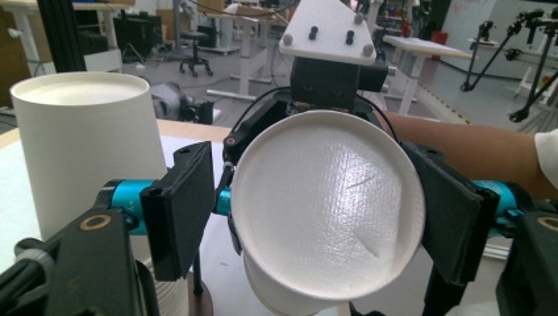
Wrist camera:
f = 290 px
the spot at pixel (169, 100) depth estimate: 1.9m
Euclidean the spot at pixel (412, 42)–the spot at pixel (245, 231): 3.0m
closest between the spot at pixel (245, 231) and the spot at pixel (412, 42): the spot at pixel (245, 231)
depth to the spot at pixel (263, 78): 3.3m
